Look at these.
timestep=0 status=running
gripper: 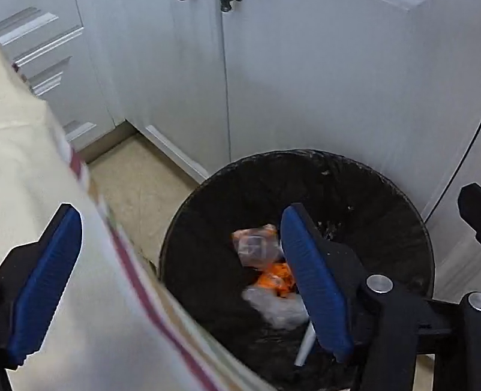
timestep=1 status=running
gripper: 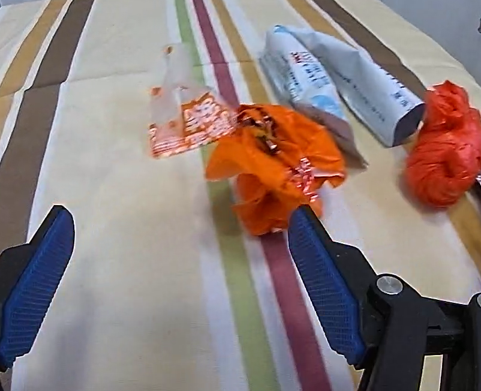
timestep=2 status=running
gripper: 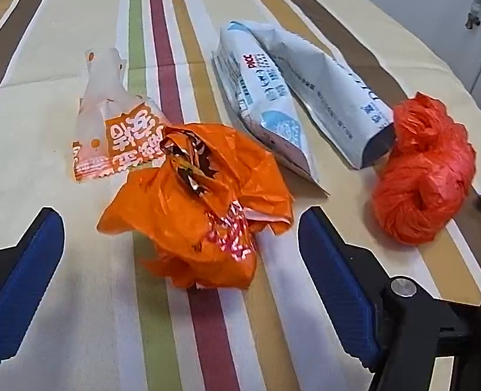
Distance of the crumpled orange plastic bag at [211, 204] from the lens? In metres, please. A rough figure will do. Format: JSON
{"value_m": 0.12}
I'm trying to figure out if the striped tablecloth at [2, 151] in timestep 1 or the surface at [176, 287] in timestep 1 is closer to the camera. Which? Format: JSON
{"value": "surface at [176, 287] in timestep 1"}
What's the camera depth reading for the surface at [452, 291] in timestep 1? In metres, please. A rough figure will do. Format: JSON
{"value_m": 0.16}
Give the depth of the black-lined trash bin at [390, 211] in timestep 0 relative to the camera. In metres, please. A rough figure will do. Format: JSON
{"value_m": 0.38}
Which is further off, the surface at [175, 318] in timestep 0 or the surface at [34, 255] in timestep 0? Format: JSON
{"value": "surface at [175, 318] in timestep 0"}
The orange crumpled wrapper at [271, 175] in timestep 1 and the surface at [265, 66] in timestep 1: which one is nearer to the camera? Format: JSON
{"value": "orange crumpled wrapper at [271, 175] in timestep 1"}
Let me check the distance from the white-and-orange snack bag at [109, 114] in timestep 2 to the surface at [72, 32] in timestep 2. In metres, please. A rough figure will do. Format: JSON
{"value_m": 0.14}
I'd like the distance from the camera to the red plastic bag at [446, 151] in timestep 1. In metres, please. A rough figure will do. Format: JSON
{"value_m": 0.17}
